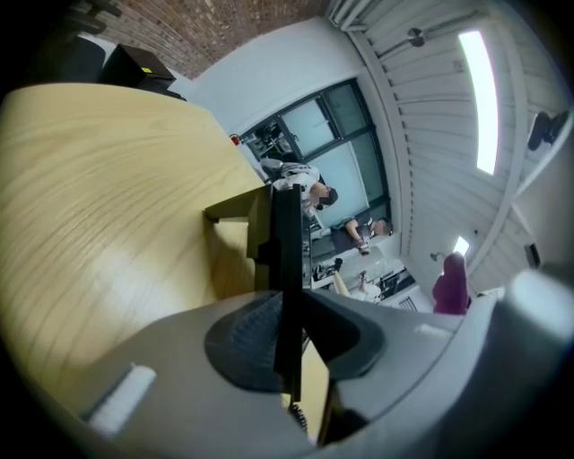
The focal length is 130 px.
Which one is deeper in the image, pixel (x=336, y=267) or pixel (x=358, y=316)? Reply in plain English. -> I'd go with pixel (x=336, y=267).
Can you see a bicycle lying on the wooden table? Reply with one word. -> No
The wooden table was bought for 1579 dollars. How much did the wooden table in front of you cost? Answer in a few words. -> 1579 dollars
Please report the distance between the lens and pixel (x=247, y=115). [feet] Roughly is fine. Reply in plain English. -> 5 ft from the camera.
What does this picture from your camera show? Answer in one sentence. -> A tilted fisheye view from a gripper shows a light wooden table with a dark object on it, in a room with people in the background, a brick wall and a white ceiling with bright lights.
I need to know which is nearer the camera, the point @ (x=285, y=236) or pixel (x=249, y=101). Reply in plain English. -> The point @ (x=285, y=236) is nearer the lens.
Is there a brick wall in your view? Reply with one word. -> Yes
